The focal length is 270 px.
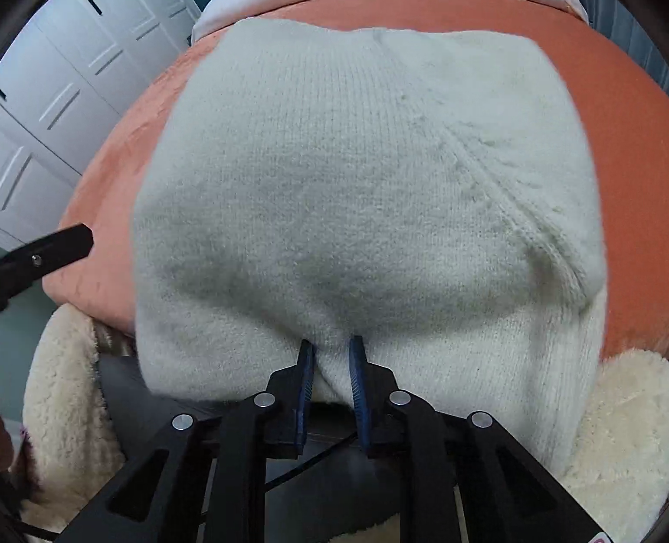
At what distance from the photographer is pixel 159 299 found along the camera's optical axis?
0.121m

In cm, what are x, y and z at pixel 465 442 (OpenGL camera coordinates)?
(3.7, -4.8, -5.8)

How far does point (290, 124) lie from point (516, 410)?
0.166 metres

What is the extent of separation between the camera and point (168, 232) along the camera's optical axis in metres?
0.115

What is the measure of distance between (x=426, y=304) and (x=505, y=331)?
0.039 m

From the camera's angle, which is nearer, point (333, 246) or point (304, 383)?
point (304, 383)

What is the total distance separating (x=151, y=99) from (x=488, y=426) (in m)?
0.730

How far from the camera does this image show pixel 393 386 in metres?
0.082

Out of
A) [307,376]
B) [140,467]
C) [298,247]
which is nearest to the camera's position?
[140,467]

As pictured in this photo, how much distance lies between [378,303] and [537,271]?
0.249 ft

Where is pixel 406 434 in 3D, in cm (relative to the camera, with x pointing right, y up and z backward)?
(2.0, -4.4, -6.1)

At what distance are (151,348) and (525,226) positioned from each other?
0.199 meters

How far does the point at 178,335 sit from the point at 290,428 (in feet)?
0.281

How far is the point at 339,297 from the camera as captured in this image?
0.113 meters

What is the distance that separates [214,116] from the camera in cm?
11.2

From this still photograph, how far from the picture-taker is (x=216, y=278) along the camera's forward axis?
11.8 cm

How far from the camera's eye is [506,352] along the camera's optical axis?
0.316 ft

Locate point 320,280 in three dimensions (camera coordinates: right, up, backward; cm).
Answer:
(-0.6, -0.4, -11.3)

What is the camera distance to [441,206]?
0.105m

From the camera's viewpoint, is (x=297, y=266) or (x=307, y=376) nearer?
(x=307, y=376)

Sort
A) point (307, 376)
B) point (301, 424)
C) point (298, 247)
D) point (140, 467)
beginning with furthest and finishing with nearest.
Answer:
1. point (298, 247)
2. point (307, 376)
3. point (301, 424)
4. point (140, 467)

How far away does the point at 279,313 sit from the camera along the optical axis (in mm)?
117

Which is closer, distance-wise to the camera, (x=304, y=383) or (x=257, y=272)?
(x=304, y=383)
